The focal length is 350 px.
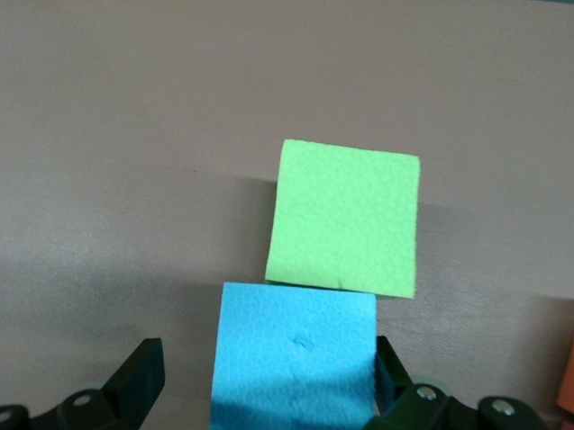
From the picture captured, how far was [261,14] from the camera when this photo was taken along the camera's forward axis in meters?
0.240

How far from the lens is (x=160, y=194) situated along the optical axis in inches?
8.15

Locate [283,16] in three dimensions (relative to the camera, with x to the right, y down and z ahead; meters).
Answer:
(-0.002, -0.137, 0.240)

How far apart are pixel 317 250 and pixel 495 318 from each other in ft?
0.396

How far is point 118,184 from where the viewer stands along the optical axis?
0.209m

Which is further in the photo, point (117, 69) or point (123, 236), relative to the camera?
point (117, 69)

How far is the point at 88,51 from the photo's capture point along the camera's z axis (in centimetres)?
23.3

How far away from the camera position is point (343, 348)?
0.128m

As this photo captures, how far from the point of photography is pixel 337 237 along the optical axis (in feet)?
0.464

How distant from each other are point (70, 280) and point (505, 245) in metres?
0.248

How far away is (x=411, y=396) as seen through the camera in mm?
103

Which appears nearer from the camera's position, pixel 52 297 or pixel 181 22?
pixel 52 297

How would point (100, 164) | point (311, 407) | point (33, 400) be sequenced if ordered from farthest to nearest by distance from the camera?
point (100, 164) > point (33, 400) > point (311, 407)

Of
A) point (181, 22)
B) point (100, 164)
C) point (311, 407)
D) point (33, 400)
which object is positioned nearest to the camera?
point (311, 407)

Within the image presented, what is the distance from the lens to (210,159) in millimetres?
213

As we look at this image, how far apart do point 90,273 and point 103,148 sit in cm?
7.6

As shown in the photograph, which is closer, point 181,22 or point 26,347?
point 26,347

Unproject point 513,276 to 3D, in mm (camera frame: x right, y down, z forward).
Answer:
(128, 35, 194)

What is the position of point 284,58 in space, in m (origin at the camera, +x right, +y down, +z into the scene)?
(-0.002, -0.105, 0.231)

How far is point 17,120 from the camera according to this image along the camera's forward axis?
0.721 ft

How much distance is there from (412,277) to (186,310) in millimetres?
121

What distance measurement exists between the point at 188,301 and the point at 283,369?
0.277 feet

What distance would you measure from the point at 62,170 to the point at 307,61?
0.169 meters
